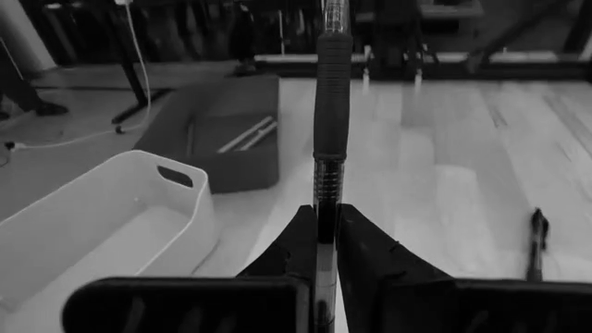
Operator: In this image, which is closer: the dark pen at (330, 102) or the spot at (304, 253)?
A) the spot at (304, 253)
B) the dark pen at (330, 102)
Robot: A)
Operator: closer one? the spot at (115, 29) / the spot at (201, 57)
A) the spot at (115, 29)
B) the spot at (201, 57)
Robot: A)
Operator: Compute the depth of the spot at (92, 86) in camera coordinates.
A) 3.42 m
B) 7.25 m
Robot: A)
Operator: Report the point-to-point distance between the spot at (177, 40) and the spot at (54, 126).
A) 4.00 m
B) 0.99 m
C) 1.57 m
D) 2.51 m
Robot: C)
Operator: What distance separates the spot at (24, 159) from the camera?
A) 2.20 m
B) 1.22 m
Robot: A)
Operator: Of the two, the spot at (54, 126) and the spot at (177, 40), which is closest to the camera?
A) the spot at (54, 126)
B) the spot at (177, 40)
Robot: A)
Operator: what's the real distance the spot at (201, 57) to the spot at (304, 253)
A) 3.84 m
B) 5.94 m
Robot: A)
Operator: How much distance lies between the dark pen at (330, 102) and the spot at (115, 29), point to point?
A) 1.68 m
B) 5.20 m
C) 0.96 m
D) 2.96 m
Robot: D)
